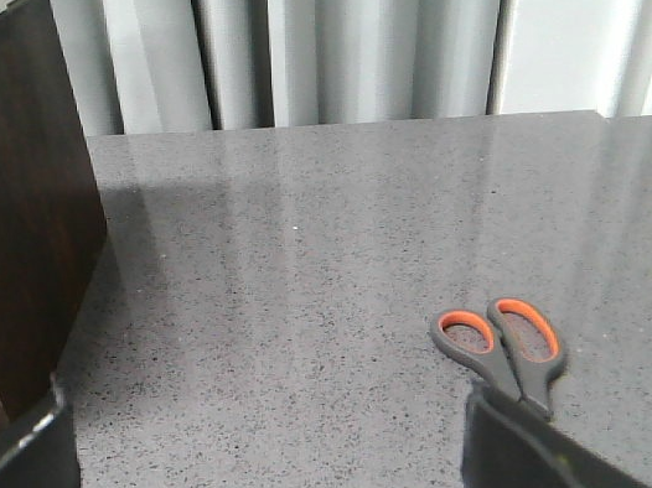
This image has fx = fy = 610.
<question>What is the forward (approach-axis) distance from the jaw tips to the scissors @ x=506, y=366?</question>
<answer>Roughly 22.4 centimetres ahead of the tips.</answer>
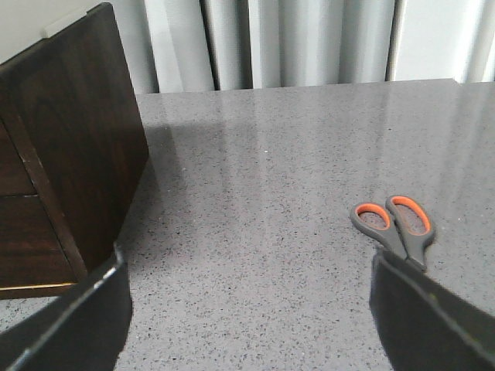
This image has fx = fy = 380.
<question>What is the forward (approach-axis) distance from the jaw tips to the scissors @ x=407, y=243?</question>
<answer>Roughly 21.6 centimetres ahead of the tips.</answer>
